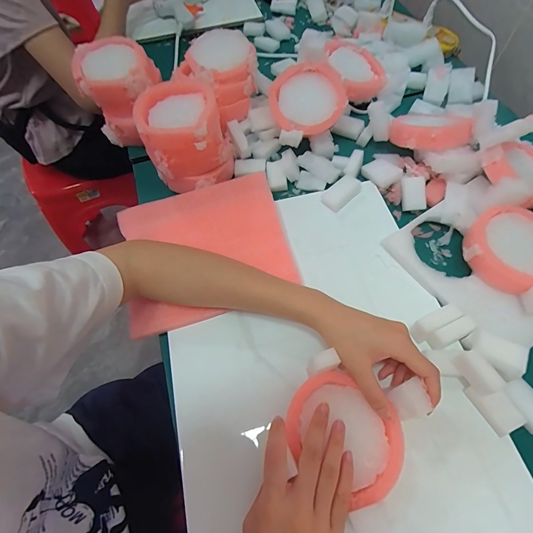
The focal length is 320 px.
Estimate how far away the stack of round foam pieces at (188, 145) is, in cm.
41.4
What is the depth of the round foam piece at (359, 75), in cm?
49.7
